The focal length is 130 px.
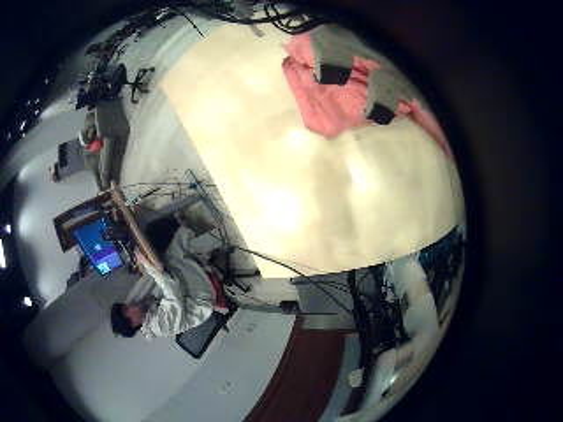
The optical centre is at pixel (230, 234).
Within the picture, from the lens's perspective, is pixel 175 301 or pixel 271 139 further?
pixel 175 301

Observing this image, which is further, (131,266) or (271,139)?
(131,266)

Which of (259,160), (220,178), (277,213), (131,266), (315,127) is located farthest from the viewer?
(131,266)

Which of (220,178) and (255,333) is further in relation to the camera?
(255,333)

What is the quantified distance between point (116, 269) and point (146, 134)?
2.00 metres

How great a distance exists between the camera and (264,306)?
5.533ft

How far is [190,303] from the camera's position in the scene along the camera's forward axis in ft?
3.04

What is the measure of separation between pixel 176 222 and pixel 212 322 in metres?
1.26

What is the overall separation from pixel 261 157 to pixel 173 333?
3.674 feet

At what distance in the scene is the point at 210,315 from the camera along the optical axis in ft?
3.48

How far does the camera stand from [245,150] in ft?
0.84

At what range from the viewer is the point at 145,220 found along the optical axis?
0.83 metres

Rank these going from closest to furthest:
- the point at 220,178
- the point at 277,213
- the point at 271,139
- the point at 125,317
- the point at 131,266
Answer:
1. the point at 271,139
2. the point at 277,213
3. the point at 220,178
4. the point at 125,317
5. the point at 131,266

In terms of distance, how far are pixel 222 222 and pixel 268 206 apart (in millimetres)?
1114

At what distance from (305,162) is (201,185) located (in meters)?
1.24

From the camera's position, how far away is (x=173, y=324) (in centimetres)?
75.6

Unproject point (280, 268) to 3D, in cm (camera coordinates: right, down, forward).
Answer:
(14.1, 9.6, 34.7)

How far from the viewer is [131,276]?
1494mm

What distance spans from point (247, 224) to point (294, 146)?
212 millimetres

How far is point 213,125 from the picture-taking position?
0.26m

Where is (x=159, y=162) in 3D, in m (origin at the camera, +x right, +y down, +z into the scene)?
(-0.985, -0.994, 1.549)

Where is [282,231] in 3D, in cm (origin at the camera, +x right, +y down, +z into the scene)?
(12.3, -0.7, 29.8)

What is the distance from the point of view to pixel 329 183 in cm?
19.8
